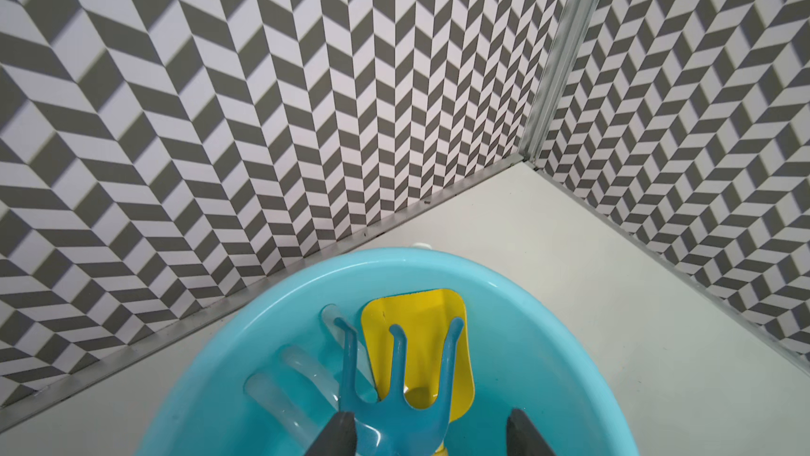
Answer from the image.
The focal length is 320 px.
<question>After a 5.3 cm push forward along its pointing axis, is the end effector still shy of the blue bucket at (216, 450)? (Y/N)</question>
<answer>N</answer>
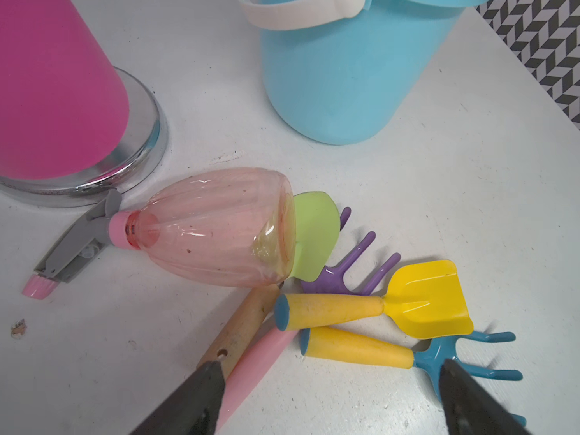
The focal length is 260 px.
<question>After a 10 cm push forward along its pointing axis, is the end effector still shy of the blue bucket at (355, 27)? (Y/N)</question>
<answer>Y</answer>
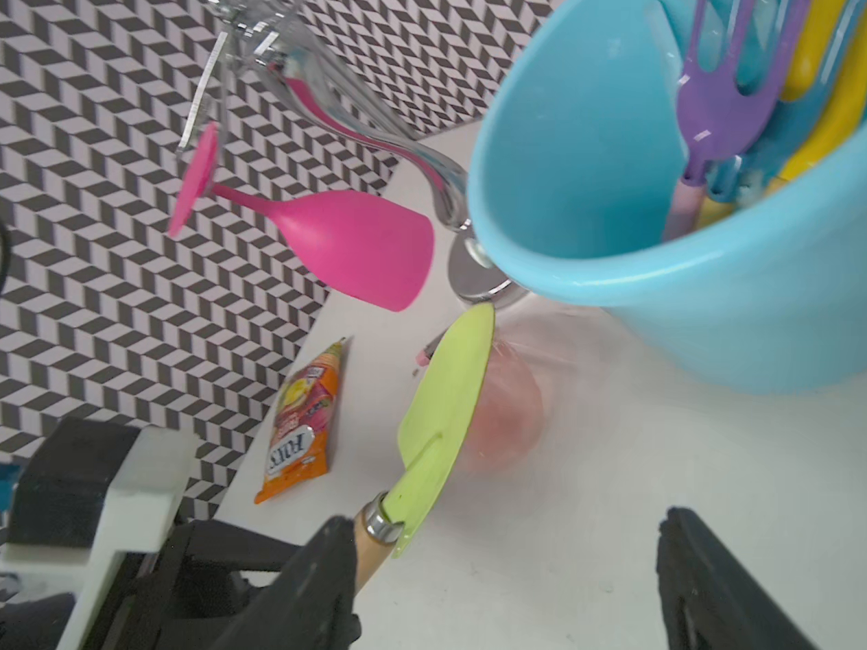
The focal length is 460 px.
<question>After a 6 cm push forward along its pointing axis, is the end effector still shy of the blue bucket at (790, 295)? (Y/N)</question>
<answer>Y</answer>
